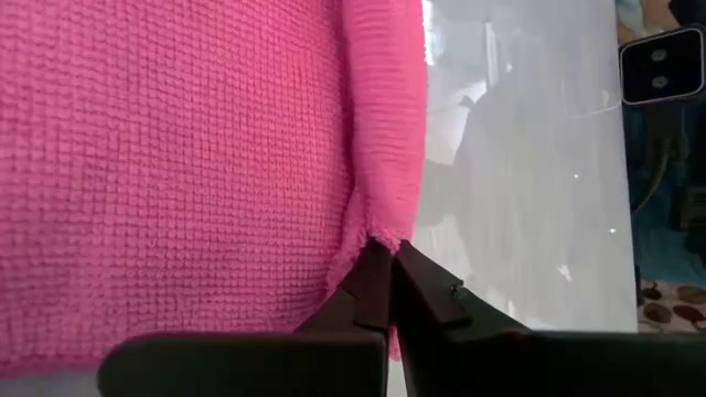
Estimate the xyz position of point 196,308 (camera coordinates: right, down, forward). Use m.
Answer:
(-0.040, 0.027, 0.089)

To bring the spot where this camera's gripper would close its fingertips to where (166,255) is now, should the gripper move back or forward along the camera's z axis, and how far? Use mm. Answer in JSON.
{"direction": "back", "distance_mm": 26}

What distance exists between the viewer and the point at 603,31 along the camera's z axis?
0.230 m

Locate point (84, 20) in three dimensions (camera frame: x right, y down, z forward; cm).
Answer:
(-5.7, -3.8, 7.4)

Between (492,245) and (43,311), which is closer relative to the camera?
(43,311)

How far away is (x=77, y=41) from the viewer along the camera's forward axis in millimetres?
74

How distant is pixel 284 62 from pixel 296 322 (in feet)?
0.250

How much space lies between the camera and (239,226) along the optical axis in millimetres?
95

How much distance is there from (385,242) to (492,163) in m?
0.075

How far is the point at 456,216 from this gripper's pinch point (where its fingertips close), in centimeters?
4.3

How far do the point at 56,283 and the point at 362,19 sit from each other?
0.333 feet

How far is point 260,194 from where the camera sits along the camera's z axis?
9.8 cm

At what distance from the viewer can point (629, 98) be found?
0.868 feet

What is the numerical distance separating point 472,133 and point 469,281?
59 mm

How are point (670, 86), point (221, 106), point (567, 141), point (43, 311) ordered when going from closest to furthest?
point (43, 311)
point (221, 106)
point (567, 141)
point (670, 86)

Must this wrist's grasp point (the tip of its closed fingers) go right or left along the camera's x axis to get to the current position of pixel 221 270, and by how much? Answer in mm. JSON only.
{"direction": "left", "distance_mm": 45}

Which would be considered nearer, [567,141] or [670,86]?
[567,141]

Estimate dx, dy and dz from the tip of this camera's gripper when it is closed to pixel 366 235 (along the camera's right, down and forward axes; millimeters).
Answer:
(-7, -9, -1)

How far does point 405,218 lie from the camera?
10.7 cm

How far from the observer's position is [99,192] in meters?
0.075

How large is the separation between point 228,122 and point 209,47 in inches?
0.75

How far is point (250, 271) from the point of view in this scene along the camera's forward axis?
0.096 meters

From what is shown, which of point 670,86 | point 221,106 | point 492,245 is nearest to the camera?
point 221,106

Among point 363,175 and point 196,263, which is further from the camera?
point 363,175

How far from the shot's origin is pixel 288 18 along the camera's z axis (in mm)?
103

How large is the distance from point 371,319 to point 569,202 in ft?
0.596

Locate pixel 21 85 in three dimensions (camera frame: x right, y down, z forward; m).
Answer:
(-0.065, -0.022, 0.068)
